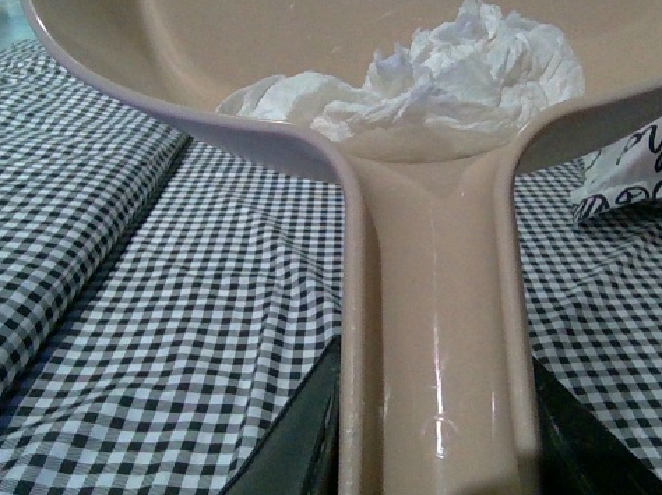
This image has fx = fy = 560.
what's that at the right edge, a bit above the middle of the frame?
It's part of a white fabric item with black markings, maybe a pillow.
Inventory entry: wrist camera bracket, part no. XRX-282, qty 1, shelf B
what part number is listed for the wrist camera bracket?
The bracket's part number is XRX-282.
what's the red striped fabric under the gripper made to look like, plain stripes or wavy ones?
Neither, it's black and white checks.
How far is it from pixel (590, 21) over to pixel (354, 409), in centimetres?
15.3 centimetres
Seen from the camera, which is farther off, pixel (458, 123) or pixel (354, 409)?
pixel (458, 123)
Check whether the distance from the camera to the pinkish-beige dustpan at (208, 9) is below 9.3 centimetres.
no
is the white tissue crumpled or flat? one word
Crumpled
